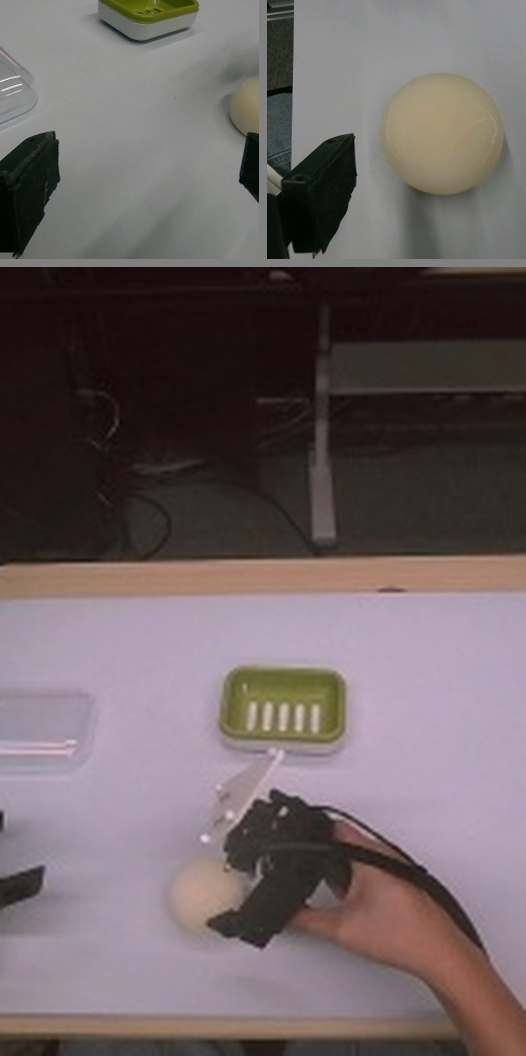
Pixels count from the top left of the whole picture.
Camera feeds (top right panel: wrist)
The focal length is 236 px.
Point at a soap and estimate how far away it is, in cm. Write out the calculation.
Position in the image: (441, 133)
Opposite edges: (380, 134), (502, 134)
Apparent span = 502 − 380 = 122 px
True span ≈ 6.1 cm
Depth = focal length × true span / apparent span = 236 × 6.1 / 122 = 11.8 cm
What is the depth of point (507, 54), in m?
0.17
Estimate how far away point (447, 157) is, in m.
0.11
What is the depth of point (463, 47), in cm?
17.5
